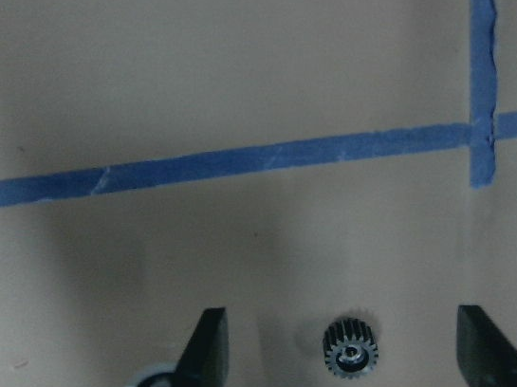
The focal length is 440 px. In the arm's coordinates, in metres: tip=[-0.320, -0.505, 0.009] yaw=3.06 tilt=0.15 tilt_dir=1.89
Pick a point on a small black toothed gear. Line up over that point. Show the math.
Small black toothed gear: at (348, 341)
Spot straight below the gripper: (334, 294)
Offset right in the picture ~ 0.004 m
Offset up in the picture ~ -0.016 m
Picture right, in the arm's axes = (cos(yaw), sin(yaw)) = (cos(3.06), sin(3.06)) = (-0.997, 0.082)
Picture up, in the arm's axes = (-sin(yaw), cos(yaw)) = (-0.082, -0.997)
Move = offset right * picture right + offset up * picture up = 0.004 * (-0.997, 0.082) + (-0.016) * (-0.082, -0.997) = (-0.003, 0.016) m
New position = tip + move = (-0.320, -0.505) + (-0.003, 0.016) = (-0.323, -0.489) m
Length of the move = sqrt((-0.003)**2 + 0.016**2) = 0.016 m
Already lined up (within 0.02 m)? 0.016 < 0.02, so yes
